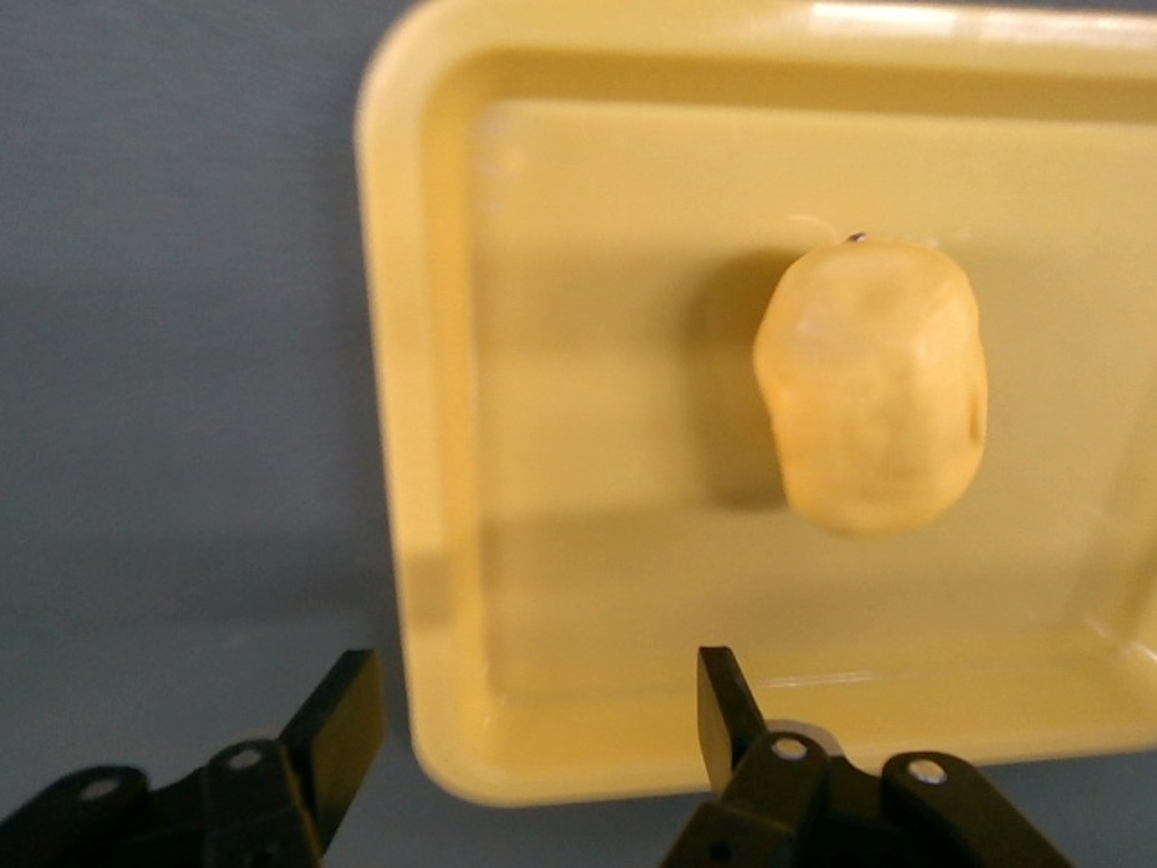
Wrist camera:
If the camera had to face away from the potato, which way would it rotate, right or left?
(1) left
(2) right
1
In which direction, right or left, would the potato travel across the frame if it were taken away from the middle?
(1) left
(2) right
2
